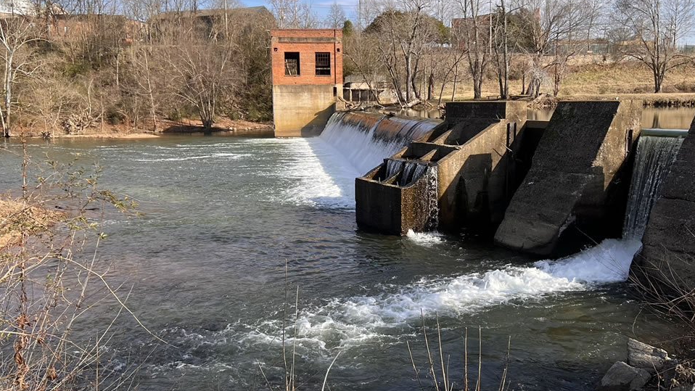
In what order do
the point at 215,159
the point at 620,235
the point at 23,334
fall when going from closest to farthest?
1. the point at 23,334
2. the point at 620,235
3. the point at 215,159

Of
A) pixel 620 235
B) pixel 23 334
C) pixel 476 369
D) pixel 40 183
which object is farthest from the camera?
pixel 620 235

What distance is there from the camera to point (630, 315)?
811 centimetres

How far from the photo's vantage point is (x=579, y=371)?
6.56m

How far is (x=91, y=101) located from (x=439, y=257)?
36216 millimetres

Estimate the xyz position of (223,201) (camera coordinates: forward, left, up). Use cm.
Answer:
(1680, 361, -17)

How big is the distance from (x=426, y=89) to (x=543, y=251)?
117 ft

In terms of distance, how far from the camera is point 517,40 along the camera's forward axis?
3592 cm

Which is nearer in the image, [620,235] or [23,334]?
[23,334]

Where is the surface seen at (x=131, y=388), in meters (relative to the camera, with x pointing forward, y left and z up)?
(6.39, 2.37, -2.12)

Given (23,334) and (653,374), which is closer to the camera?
(23,334)

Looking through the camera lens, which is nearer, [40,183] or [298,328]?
[40,183]

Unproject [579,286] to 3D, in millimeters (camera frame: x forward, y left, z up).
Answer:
(9294, -3740, -1474)

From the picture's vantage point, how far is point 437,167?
12635 mm

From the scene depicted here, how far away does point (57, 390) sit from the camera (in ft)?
16.5

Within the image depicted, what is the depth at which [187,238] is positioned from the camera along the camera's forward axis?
12.6 meters

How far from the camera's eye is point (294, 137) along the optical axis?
38238 millimetres

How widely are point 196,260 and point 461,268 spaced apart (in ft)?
16.3

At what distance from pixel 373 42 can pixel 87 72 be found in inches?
934

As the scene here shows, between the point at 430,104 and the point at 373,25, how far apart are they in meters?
23.2

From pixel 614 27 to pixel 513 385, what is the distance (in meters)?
41.8

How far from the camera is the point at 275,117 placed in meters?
39.7

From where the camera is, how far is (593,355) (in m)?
6.95
